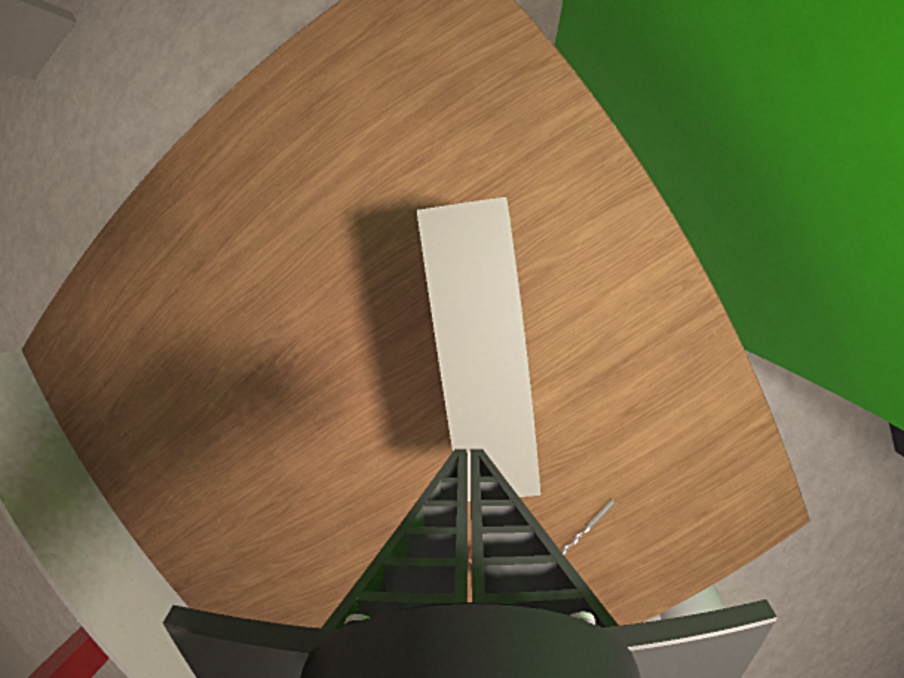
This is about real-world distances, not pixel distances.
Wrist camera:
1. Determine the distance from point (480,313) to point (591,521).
about 0.31 meters
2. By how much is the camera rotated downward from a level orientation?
about 78 deg
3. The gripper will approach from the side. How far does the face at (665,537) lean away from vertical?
about 90 deg
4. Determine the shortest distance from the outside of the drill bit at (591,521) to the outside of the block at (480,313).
about 0.13 meters
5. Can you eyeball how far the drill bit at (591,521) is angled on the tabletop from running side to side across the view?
about 54 deg
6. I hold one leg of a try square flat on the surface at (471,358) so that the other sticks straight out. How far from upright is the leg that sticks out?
about 0 deg
